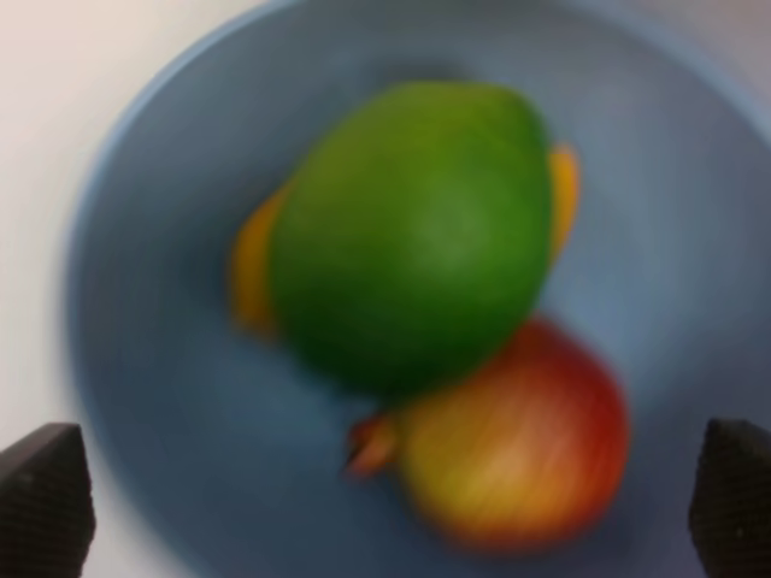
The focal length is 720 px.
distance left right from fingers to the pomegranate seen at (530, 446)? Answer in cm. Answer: right by 3.7 centimetres
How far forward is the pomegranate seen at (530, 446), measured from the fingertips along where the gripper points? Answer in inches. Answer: 2.9 inches
